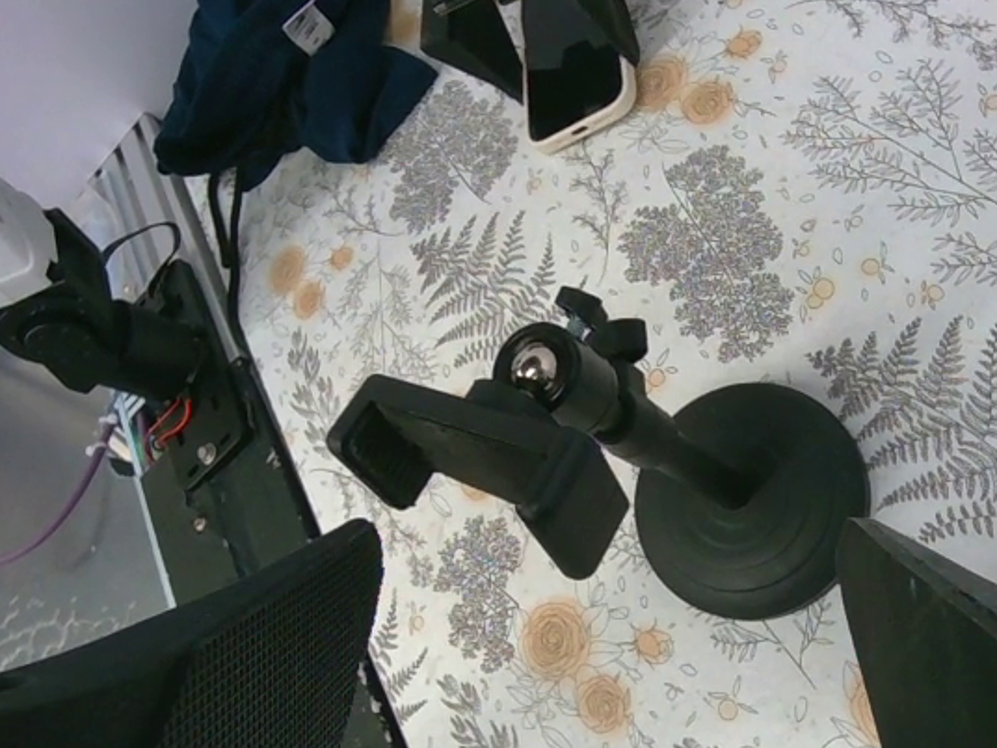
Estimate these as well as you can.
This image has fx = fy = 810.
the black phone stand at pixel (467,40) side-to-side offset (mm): left 87
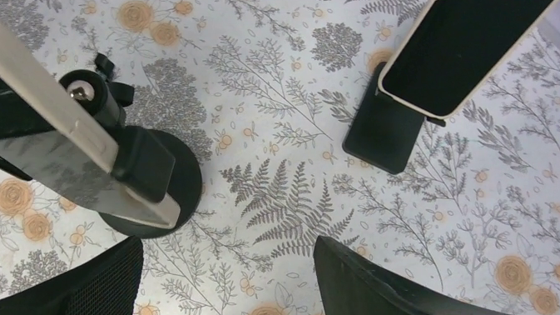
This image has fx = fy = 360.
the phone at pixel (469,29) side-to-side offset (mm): right 187
